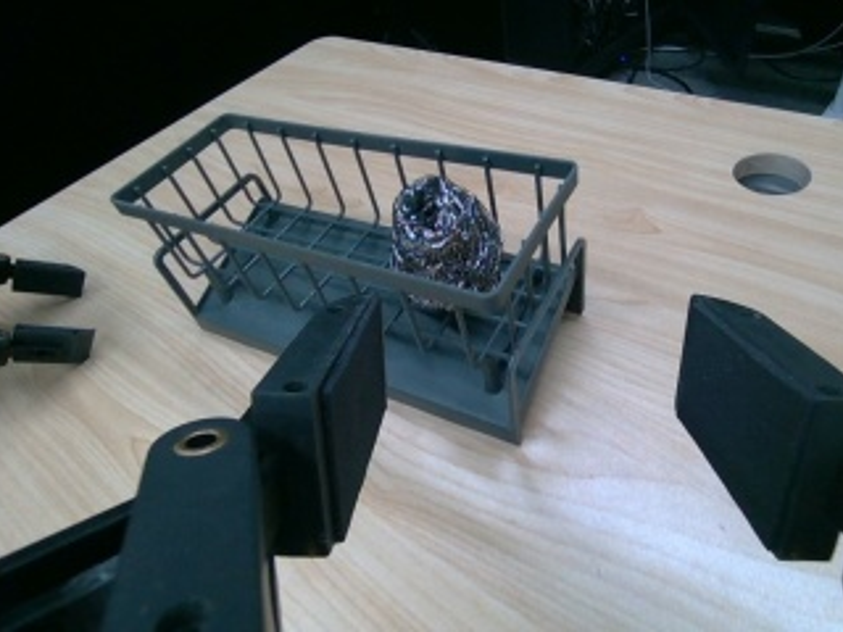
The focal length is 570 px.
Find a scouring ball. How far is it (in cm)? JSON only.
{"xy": [446, 243], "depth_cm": 24.7}
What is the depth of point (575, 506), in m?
0.26
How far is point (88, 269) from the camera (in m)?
0.44
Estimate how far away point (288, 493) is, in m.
0.07
